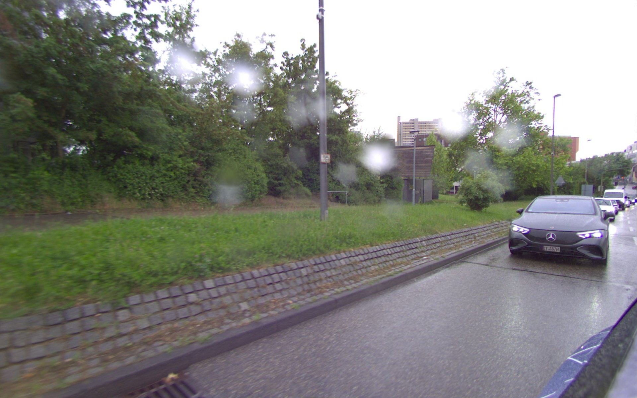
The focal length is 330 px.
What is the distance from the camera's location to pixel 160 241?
442 cm

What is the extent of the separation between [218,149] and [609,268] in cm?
1354

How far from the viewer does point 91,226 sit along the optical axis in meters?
4.37

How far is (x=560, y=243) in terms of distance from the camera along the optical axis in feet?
23.7

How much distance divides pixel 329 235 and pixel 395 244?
177 centimetres

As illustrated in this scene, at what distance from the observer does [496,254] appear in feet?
26.6

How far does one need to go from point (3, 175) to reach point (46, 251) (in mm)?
7529

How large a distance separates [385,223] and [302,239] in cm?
298

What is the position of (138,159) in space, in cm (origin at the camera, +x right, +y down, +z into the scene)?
(-595, -116, 1119)

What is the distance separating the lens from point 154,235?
4.44 metres

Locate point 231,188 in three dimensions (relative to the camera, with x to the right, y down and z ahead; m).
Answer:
(-3.42, -0.28, 13.51)

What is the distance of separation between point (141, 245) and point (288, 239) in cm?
211

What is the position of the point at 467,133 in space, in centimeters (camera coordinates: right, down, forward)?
(1829, -711, 3927)

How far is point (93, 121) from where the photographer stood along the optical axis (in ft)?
36.8

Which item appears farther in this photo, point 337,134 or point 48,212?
point 337,134

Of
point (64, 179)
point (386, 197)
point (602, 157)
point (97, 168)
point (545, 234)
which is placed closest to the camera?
point (545, 234)

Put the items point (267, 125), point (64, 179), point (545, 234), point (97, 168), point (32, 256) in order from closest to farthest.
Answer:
1. point (32, 256)
2. point (545, 234)
3. point (64, 179)
4. point (97, 168)
5. point (267, 125)

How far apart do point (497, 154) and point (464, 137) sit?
4.80m

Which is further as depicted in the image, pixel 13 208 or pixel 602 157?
pixel 602 157

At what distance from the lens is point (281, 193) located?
1692cm

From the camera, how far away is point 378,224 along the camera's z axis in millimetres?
7794

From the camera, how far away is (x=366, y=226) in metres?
7.10

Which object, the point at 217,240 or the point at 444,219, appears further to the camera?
the point at 444,219
